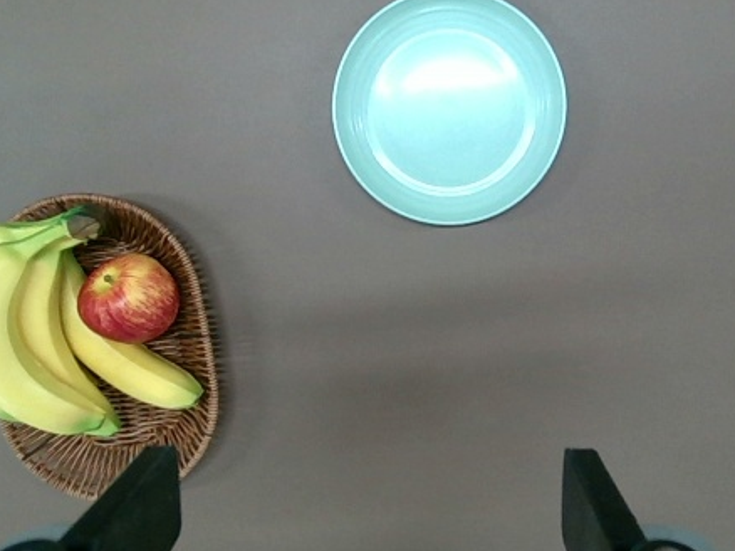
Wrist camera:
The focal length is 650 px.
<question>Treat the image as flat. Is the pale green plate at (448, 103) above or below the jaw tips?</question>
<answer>above</answer>
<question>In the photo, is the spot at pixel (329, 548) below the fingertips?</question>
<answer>yes</answer>
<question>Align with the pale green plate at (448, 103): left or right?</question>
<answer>right</answer>
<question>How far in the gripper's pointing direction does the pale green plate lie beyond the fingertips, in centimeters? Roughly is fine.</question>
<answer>42</answer>
